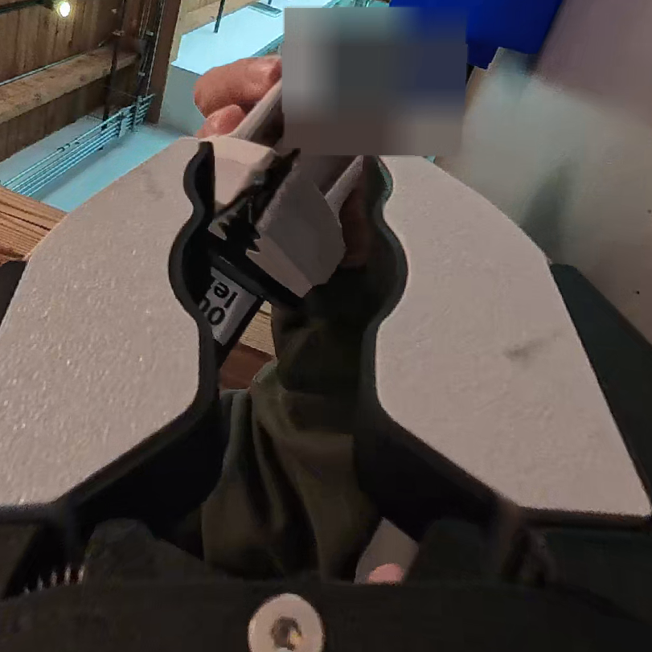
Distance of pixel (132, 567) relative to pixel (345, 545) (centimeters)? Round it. Approx. 39 cm
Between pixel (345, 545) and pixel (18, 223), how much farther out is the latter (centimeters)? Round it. Approx. 64 cm
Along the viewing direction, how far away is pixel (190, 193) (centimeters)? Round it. Approx. 10 cm
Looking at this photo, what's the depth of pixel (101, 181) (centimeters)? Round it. Approx. 473 cm
